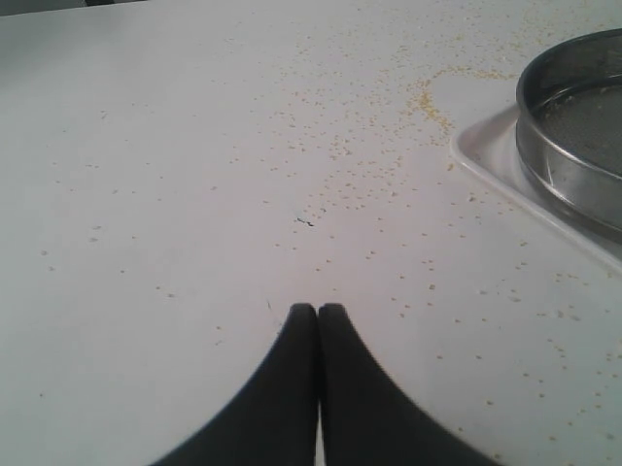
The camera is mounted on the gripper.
up or down, tool frame, gripper line to the sieve located at 573,127, how far
Give it in centimetres. Reply in plain English.
=> Around 0.6 centimetres up, I think.
Which way is the tray located at 496,170 from the gripper, left or right? Reply in plain English.
=> Right.
Which way should I jog the tool to line it up with the sieve located at 573,127, left or right? Reply in plain English.
=> Right, as far as I can tell.
After a 50 centimetres push forward along its pointing axis, is the end effector still shy of the tray located at 496,170?
=> no
depth from camera for the sieve located at 573,127
Give it in centimetres. Reply in plain English.
=> About 34.8 centimetres.
